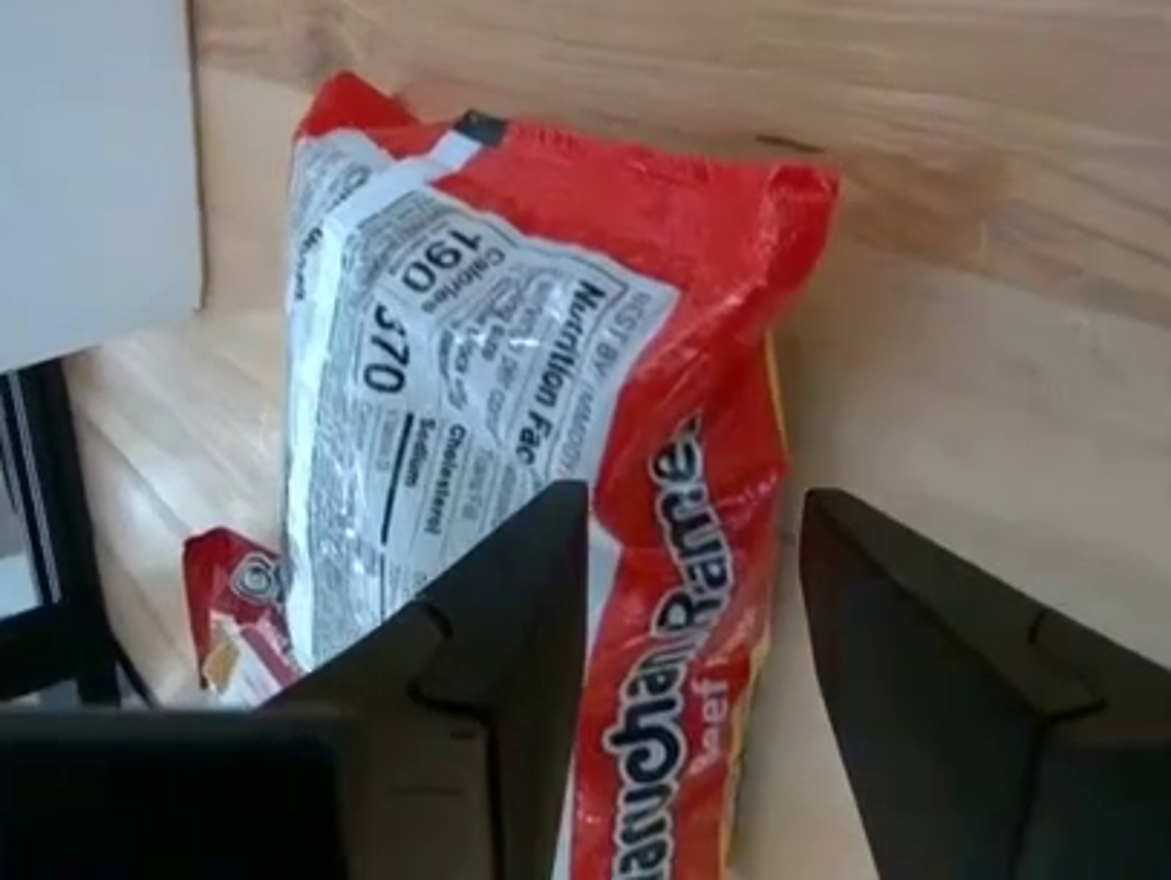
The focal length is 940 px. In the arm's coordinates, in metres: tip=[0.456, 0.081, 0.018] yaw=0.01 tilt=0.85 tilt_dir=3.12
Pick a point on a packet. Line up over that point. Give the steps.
Packet: at (497, 336)
Spot straight below the gripper: (723, 513)
Offset right in the image ≈ -0.028 m
Offset up in the image ≈ 0.017 m
Image right, in the arm's axes = (cos(yaw), sin(yaw)) = (cos(0.01), sin(0.01)) = (1.000, 0.010)
Image up, in the arm's axes = (-sin(yaw), cos(yaw)) = (-0.010, 1.000)
Move = offset right × image right + offset up × image up = -0.028 × (1.000, 0.010) + 0.017 × (-0.010, 1.000) = (-0.028, 0.017) m
New position = tip + move = (0.456, 0.081) + (-0.028, 0.017) = (0.428, 0.098) m
Distance to move = √((-0.028)² + 0.017²) = 0.033 m
Lined up to begin with (within 0.02 m)? 0.033 ≥ 0.02, so no
